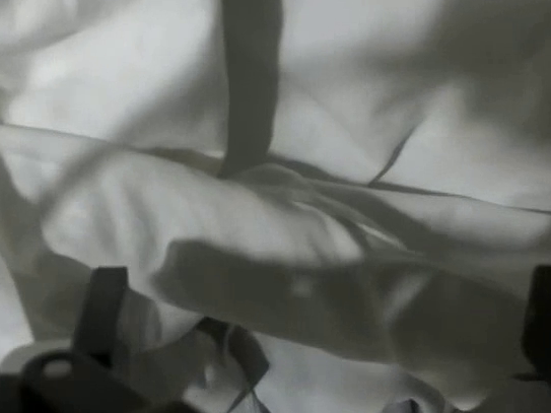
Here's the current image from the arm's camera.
Estimate the camera's range to the point at 406,91. Measure in inches. Number only. Answer: 9.3
Find the distance between the point at 64,256 and the camera. Measure in inches. Number only. Answer: 7.0
Can you estimate how far the point at 374,212 is from the point at 304,149 in inches? Number only. Answer: 1.2
Along the viewing direction, how far away is the point at 534,24 in inches? Number only. Answer: 8.8
Please compute the straight-line distance between the point at 515,208 and the point at 332,47. Measure in inches. Number only. Answer: 3.3
